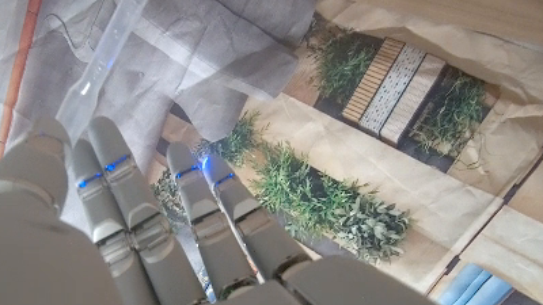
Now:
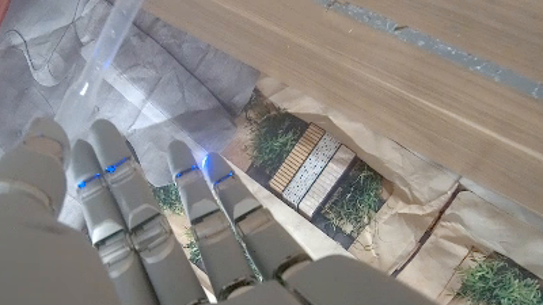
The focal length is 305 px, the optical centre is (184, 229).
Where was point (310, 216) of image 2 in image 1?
[395, 142]
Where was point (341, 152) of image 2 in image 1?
[427, 62]
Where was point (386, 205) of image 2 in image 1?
[493, 112]
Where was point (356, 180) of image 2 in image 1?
[450, 90]
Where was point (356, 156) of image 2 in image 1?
[446, 64]
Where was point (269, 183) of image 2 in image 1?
[342, 114]
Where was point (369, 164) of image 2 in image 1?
[465, 70]
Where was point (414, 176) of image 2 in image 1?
[527, 72]
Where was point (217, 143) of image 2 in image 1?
[277, 80]
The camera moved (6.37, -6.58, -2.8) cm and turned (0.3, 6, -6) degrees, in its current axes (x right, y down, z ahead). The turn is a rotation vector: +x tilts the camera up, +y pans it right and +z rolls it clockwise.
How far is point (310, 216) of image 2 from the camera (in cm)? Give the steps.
Match in image 1: (395, 142)
Lens distortion: small, but non-square pixels can throw off triangulation
Depth by eye ≈ 50.9 cm
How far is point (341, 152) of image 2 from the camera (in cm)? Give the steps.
Match in image 1: (427, 62)
Lens distortion: small, but non-square pixels can throw off triangulation
Depth by eye ≈ 49.7 cm
